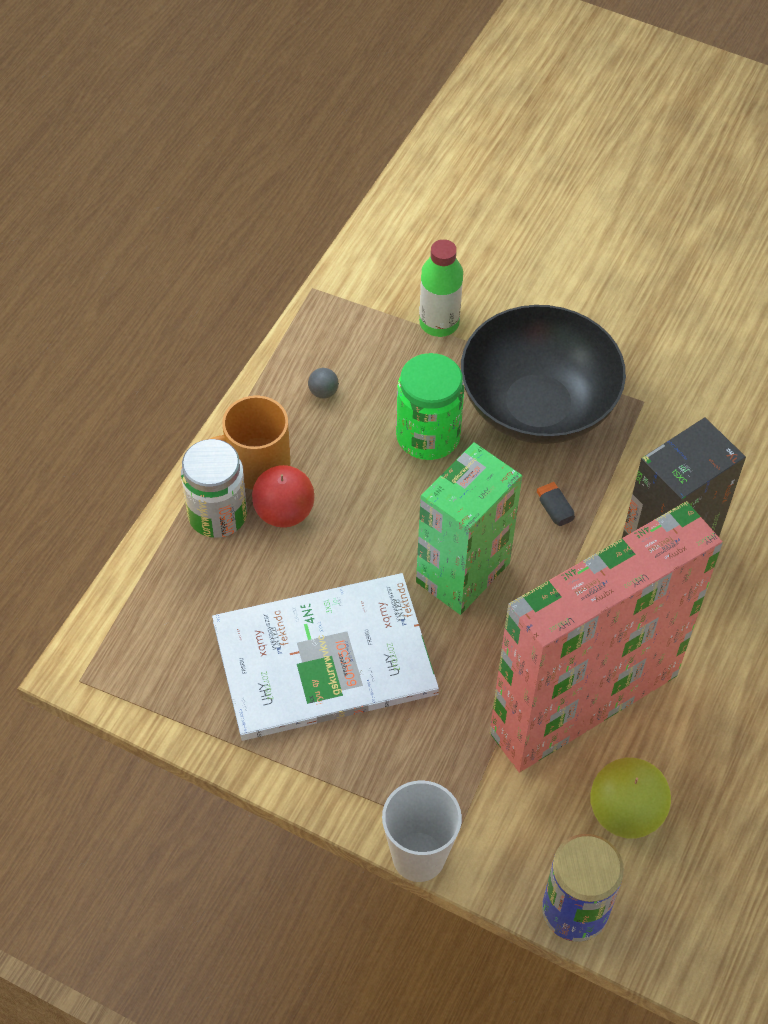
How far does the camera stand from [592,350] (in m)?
2.01

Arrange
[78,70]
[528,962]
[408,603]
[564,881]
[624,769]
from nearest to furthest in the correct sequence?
1. [564,881]
2. [624,769]
3. [408,603]
4. [528,962]
5. [78,70]

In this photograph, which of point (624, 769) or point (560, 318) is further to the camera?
point (560, 318)

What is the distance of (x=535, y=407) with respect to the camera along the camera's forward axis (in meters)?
2.00

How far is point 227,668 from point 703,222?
34.31 inches

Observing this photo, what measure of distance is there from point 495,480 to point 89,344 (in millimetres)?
1492

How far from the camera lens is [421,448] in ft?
6.36

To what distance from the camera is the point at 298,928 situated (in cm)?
247.4

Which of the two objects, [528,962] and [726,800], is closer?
[726,800]

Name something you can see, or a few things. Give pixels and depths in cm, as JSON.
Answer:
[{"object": "jar", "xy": [214, 488], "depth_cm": 181.8}, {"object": "plug", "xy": [556, 504], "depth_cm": 191.3}]

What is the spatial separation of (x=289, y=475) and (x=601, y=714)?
0.43 meters

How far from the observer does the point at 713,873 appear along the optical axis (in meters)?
1.70

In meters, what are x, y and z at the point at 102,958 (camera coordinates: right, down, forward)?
(-0.407, 0.645, 2.447)

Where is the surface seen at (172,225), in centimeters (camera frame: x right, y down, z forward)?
(-40.1, -54.3, 321.0)

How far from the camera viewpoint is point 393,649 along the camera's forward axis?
181.3 cm

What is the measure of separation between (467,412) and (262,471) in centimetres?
26.3

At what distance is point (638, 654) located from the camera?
1687mm

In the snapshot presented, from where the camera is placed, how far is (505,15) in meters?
2.38
